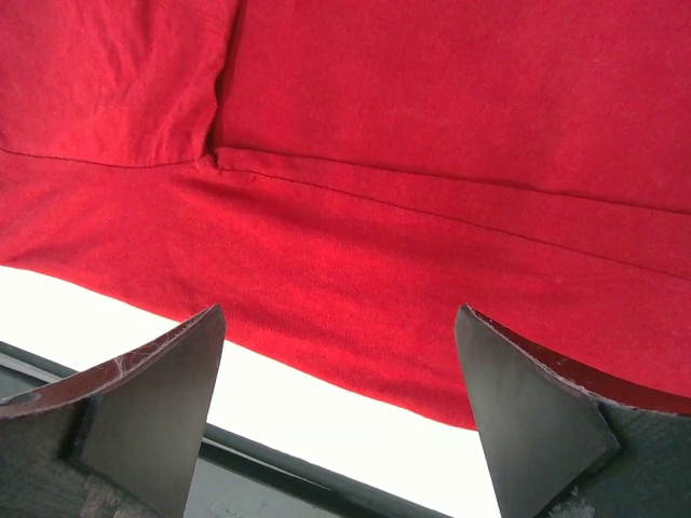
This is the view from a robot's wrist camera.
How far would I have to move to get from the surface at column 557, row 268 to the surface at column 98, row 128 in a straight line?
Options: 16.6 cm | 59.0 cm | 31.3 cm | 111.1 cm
31.3 cm
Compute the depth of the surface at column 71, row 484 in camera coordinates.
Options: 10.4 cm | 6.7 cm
6.7 cm
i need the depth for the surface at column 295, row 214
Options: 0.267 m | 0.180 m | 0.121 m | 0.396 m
0.267 m
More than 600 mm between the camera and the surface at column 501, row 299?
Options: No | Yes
No
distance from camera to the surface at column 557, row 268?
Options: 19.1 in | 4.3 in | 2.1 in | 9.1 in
9.1 in
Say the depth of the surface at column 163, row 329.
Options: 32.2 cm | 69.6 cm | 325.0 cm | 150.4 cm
32.2 cm
